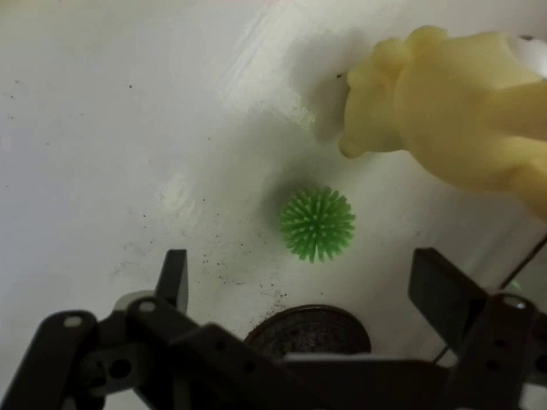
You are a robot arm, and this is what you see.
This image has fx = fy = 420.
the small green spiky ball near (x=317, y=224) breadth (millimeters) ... 38
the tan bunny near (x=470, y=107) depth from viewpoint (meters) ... 0.131
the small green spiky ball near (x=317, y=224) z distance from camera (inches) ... 8.3
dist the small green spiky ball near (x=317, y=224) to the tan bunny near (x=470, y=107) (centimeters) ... 9.3
